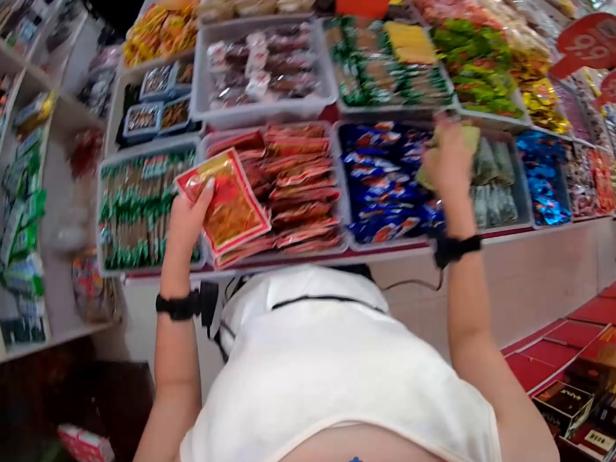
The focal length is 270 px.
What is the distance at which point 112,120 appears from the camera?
547 millimetres

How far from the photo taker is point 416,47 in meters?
0.52

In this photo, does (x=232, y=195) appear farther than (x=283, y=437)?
Yes

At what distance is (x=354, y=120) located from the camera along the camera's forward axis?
581 mm

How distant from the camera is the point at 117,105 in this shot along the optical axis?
0.56m

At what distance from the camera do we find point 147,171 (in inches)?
21.60

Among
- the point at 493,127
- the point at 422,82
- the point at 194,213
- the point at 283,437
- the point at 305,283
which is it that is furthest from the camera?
the point at 493,127

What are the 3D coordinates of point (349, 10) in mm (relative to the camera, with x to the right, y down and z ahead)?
(187, -903, 839)

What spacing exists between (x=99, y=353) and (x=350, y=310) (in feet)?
4.95

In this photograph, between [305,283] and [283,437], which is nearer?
[283,437]

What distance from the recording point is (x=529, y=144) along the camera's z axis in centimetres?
64.3

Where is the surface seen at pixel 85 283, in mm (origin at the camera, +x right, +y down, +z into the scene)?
(-1127, 260, 1035)

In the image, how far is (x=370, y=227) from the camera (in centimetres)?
54.2

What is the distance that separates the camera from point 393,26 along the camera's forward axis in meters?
0.53

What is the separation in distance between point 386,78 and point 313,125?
0.644 feet

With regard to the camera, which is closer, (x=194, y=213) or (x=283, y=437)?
(x=283, y=437)

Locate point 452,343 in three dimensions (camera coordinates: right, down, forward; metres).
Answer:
(0.218, 0.163, 0.341)

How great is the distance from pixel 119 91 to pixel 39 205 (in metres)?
0.53

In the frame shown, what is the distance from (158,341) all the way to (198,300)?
0.09m

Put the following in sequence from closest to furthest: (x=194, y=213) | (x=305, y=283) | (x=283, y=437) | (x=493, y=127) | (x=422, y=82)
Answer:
(x=283, y=437) → (x=194, y=213) → (x=305, y=283) → (x=422, y=82) → (x=493, y=127)

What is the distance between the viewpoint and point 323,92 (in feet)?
1.81

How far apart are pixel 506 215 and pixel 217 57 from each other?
89.6 centimetres

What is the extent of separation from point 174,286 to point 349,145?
46.0 cm
